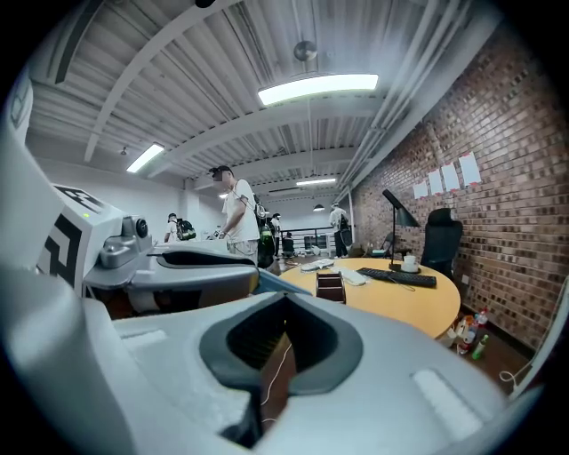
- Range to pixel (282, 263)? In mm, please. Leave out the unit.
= 4046
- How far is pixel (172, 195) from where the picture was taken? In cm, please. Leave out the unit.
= 342.3
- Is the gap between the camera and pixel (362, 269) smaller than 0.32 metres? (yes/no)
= No.
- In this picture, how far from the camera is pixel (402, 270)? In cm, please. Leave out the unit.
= 64.9
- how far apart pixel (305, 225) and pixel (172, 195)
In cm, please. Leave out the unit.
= 475.4
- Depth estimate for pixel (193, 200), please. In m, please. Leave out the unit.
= 4.084
